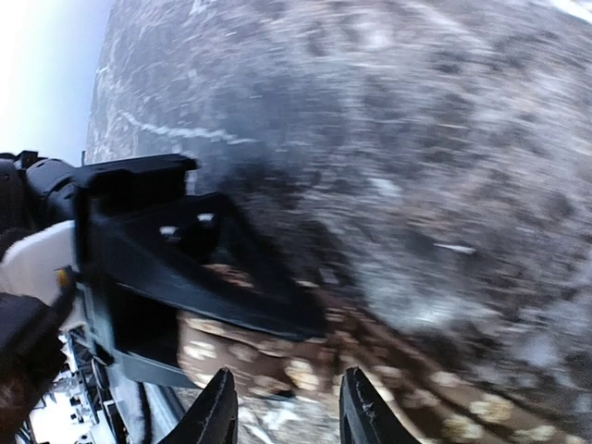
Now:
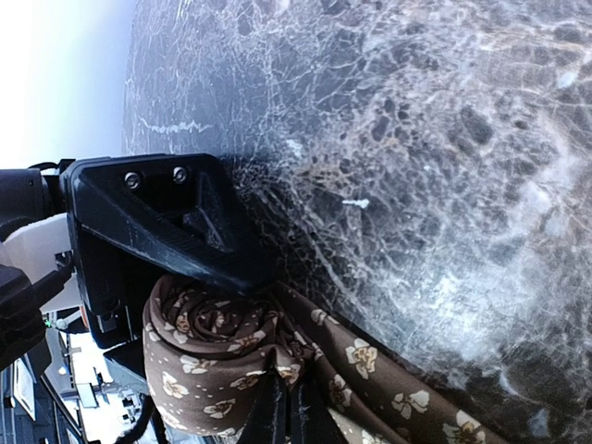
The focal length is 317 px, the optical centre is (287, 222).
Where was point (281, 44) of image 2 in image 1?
[369, 82]
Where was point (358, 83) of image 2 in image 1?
[466, 146]
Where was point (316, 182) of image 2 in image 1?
[408, 224]
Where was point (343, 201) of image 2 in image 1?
[440, 244]
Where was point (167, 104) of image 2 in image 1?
[173, 105]
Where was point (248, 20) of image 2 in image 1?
[316, 43]
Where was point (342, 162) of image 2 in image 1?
[441, 211]
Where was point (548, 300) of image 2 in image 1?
out of view
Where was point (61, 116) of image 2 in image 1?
[26, 101]
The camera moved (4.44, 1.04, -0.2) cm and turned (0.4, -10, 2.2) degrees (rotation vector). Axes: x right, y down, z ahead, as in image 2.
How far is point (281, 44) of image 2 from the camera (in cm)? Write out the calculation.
Match in image 1: (369, 82)
Lens distortion: too large to triangulate
Depth ≈ 9.3 cm
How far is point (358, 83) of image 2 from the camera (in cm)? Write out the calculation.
Match in image 1: (466, 146)
Lens distortion: too large to triangulate
Depth ≈ 6.9 cm
